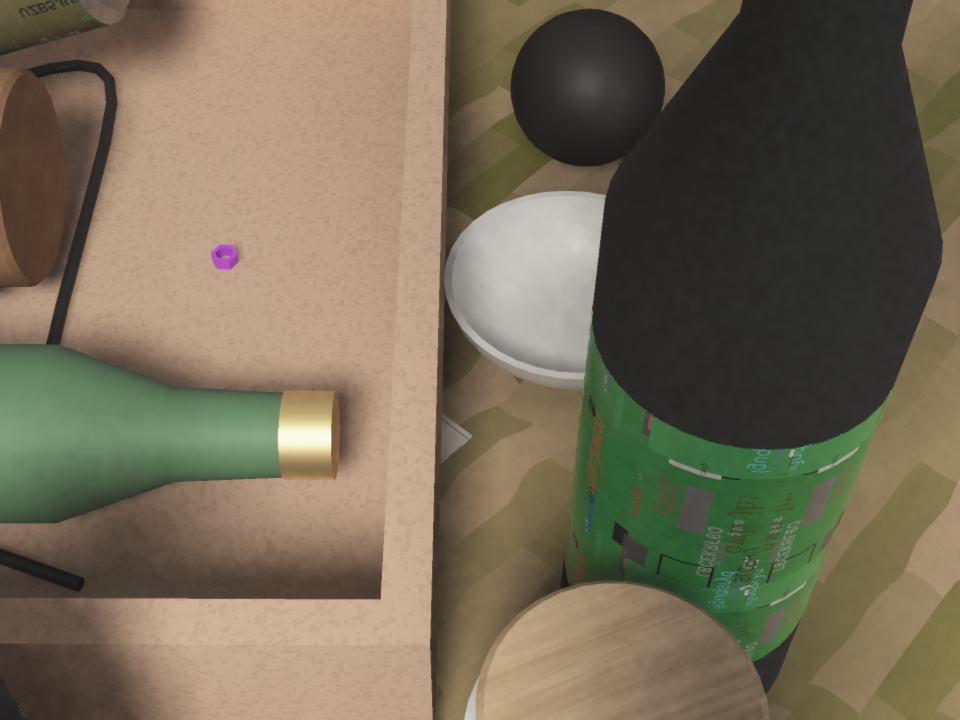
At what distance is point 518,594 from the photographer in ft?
1.469

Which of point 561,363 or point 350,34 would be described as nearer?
point 561,363

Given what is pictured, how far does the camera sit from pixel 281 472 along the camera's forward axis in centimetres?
43.4

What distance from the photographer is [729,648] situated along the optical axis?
31.8 centimetres

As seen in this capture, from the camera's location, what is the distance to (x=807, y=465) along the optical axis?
1.016ft

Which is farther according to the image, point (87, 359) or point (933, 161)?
point (933, 161)

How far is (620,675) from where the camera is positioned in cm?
31.3

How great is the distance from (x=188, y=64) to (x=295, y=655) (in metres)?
0.360

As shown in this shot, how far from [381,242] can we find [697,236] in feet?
0.960

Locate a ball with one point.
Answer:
(587, 87)

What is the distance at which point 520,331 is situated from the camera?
519mm

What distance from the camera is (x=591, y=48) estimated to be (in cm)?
53.9

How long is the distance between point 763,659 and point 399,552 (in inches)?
4.51

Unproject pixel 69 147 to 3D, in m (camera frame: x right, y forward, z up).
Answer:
(-0.183, 0.587, 0.095)

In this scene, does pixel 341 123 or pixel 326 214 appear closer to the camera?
pixel 326 214

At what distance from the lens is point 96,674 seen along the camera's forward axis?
0.364 metres

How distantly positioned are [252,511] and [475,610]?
0.087 m

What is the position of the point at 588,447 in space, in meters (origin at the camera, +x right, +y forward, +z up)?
(0.029, 0.348, -0.023)
